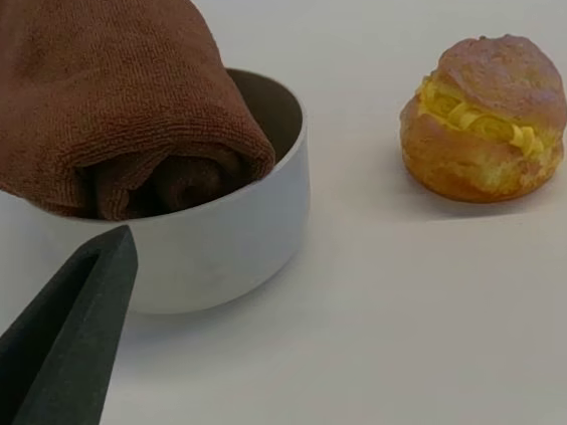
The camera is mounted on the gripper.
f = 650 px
bowl (x, y) ... column 233, row 242
